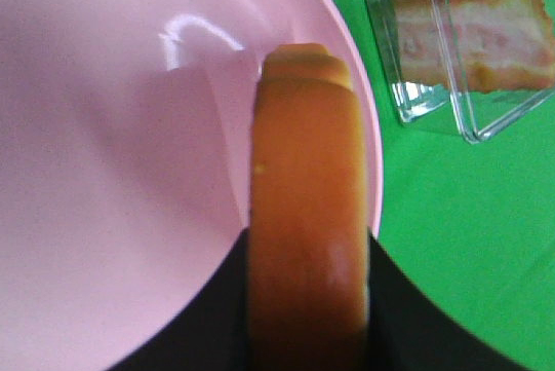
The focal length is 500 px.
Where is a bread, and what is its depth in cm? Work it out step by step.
Pixel: (307, 272)
Edges: (250, 221), (366, 221)
Size in pixels = 366 − 250 = 116 px
True size ≈ 1.8 cm
Depth = focal length × true size ÷ size in pixels = 500 × 1.8 ÷ 116 = 7.8 cm
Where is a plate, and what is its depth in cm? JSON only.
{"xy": [129, 23], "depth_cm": 17.8}
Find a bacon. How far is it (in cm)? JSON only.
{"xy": [503, 34], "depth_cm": 20.3}
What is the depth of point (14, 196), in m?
0.162
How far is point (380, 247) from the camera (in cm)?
10.5
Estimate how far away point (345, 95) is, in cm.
8.6
